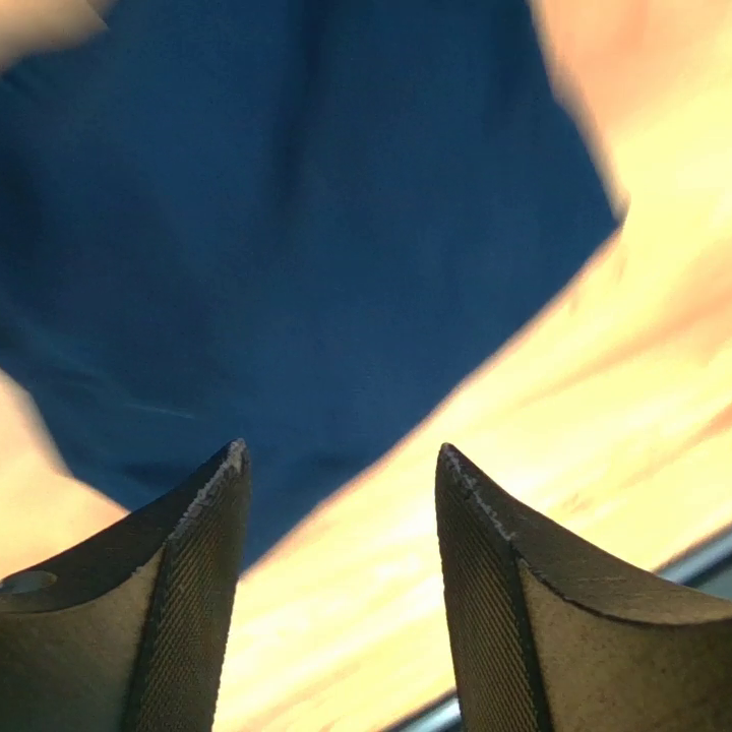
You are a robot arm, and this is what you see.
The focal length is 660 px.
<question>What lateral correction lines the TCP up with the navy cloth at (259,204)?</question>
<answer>Estimate: 3.2 cm to the left.</answer>
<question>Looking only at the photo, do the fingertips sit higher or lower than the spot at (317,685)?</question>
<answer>The fingertips are higher in the photo.</answer>
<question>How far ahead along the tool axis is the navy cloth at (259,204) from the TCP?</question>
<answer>Close to 12.5 cm.</answer>
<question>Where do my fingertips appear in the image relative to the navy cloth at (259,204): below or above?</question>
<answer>In the image, the fingertips are below the navy cloth at (259,204).</answer>
